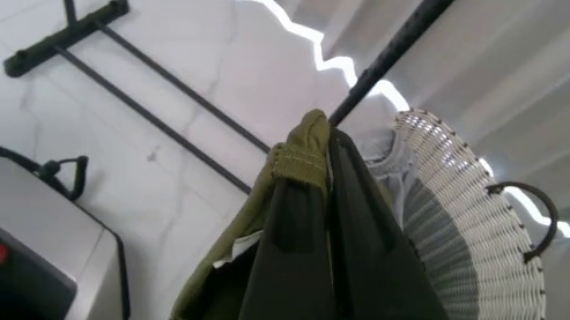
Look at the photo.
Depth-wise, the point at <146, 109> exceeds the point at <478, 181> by 30 cm.
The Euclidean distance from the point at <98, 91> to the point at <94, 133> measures 13 cm.
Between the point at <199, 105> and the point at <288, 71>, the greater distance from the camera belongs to the point at <288, 71>.
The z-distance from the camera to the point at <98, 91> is 101 cm.
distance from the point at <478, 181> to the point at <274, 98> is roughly 69 cm
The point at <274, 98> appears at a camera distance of 123 cm.
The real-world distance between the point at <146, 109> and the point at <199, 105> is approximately 15 cm.
